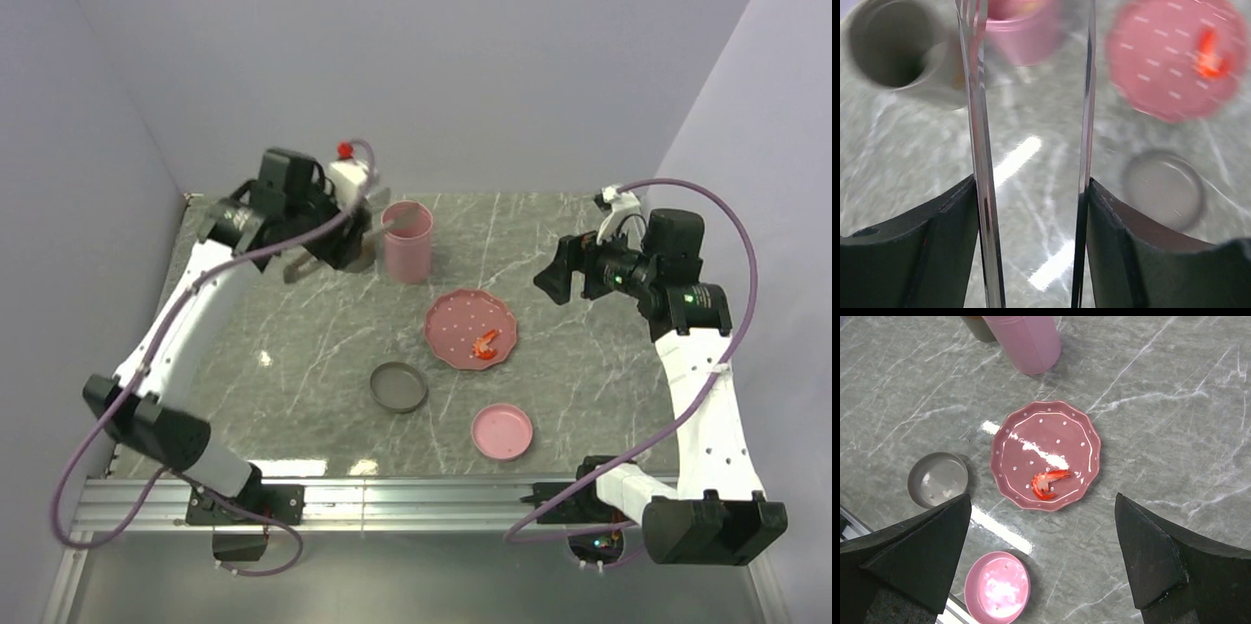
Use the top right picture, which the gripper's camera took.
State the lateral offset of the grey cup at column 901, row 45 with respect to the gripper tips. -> I need to move sideways to line up with the grey cup at column 901, row 45, and the move is 18.3 centimetres to the left.
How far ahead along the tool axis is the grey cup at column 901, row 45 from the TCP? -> For the fingertips to be even with the grey cup at column 901, row 45, the arm must advance 25.5 centimetres.
